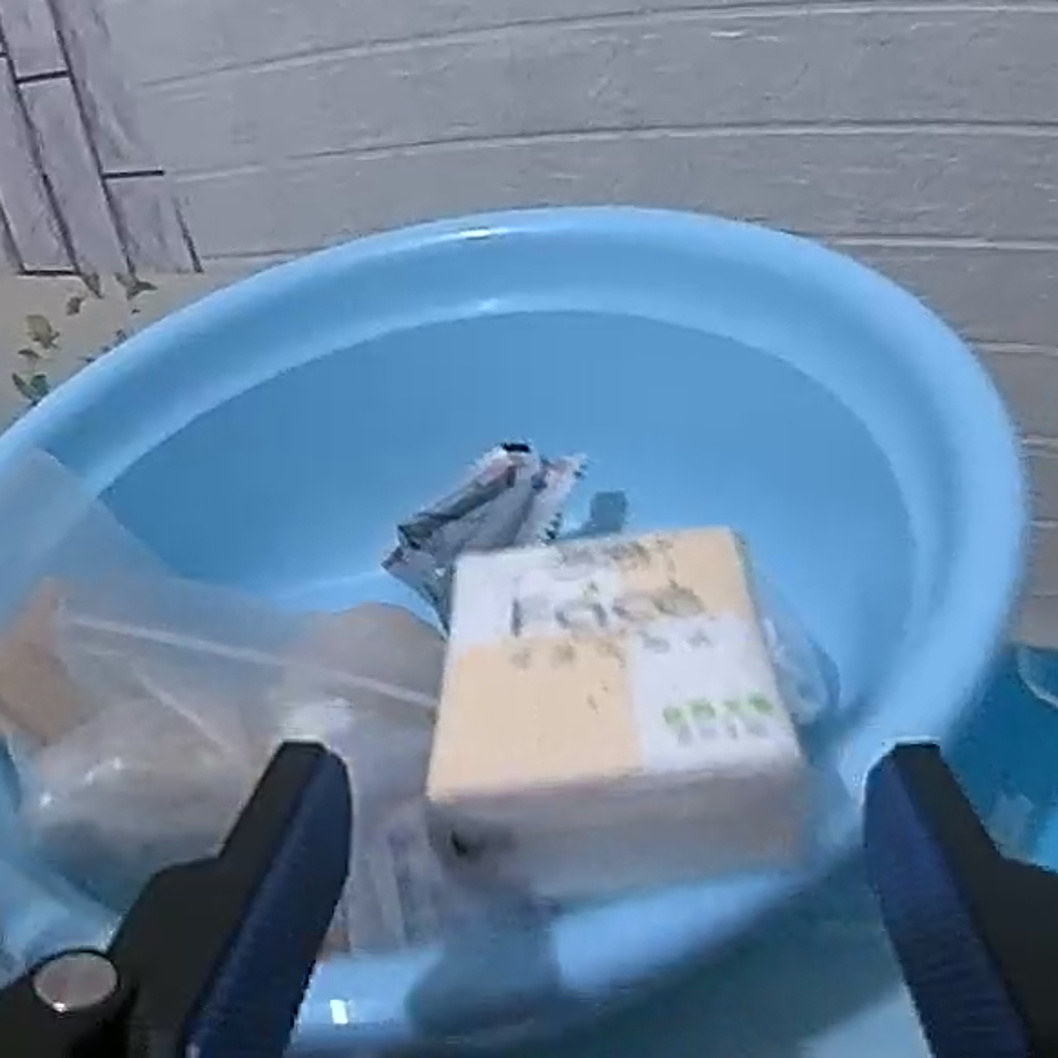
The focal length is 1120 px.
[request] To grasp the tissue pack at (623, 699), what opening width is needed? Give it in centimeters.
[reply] 5 cm
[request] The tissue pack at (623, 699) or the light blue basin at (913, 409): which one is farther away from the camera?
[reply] the light blue basin
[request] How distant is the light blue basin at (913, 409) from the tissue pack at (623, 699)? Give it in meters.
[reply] 0.12 m
